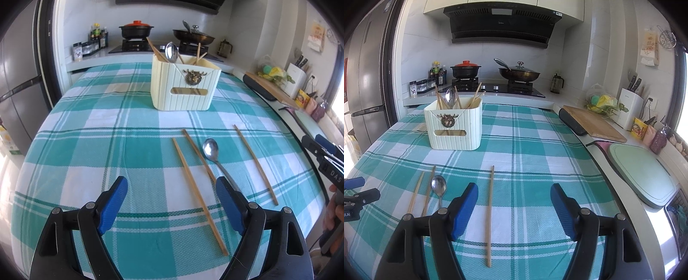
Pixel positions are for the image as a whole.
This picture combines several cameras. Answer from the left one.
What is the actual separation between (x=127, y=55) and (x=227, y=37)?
105.1cm

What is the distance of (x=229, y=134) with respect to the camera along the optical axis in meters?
0.30

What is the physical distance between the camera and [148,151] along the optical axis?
23.9cm

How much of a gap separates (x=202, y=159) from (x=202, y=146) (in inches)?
0.94

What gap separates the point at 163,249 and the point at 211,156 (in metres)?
0.18

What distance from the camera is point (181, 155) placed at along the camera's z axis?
0.782 ft

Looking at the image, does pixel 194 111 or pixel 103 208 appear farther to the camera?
pixel 194 111

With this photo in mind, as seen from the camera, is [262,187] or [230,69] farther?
[230,69]

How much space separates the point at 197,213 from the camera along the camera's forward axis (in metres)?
0.17

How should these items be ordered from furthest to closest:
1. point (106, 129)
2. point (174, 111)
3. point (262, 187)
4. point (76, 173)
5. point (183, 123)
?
point (174, 111) → point (183, 123) → point (106, 129) → point (262, 187) → point (76, 173)

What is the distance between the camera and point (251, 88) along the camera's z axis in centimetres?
57.2

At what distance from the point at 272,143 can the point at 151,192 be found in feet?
1.19

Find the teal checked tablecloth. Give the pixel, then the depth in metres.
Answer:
[97, 150], 0.222 metres

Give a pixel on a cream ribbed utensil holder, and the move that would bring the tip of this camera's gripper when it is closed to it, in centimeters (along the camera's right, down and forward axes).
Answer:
[185,86], offset (3.4, -16.4, 15.5)

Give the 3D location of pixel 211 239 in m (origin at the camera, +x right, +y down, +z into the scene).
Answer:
(0.057, 0.135, 0.143)

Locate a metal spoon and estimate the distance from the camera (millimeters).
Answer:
(212, 150), 240 millimeters

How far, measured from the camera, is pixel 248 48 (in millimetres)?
726

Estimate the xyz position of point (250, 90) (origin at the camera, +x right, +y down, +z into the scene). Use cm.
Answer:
(42.5, -27.9, 58.3)

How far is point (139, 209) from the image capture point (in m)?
0.17

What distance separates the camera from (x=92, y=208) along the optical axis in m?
0.07
